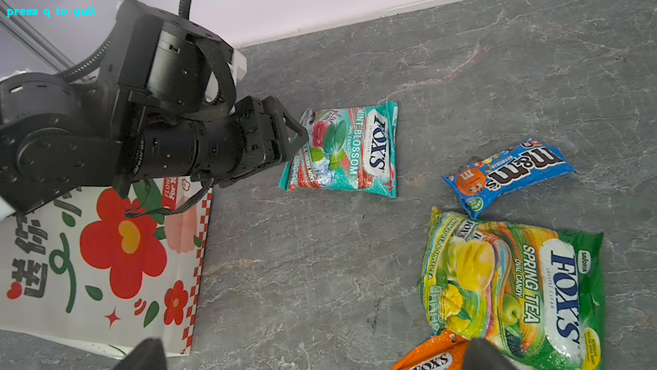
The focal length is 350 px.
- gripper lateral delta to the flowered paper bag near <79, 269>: 0.205 meters to the left
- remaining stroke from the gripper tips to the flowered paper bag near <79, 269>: 0.176 meters
